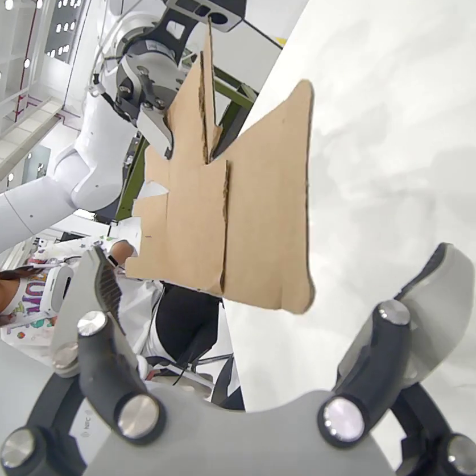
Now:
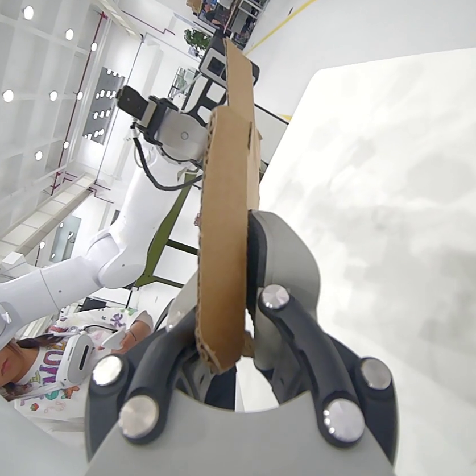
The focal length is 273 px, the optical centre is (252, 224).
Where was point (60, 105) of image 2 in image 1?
[17, 15]
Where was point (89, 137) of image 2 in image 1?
[53, 54]
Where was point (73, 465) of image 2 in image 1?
hidden
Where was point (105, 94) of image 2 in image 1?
[69, 2]
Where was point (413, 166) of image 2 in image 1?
[428, 92]
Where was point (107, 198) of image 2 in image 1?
[77, 127]
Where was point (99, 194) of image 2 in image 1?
[68, 121]
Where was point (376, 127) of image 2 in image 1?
[389, 46]
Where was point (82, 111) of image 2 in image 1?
[43, 22]
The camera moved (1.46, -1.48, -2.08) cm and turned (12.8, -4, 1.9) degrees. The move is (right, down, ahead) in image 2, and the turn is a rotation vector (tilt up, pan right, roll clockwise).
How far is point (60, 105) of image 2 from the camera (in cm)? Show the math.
Same point in image 1: (17, 15)
Lens distortion: too large to triangulate
Estimated depth ≈ 554.2 cm
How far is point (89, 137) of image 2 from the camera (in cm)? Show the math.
Same point in image 1: (53, 54)
Lens distortion: too large to triangulate
Estimated depth ≈ 598.9 cm
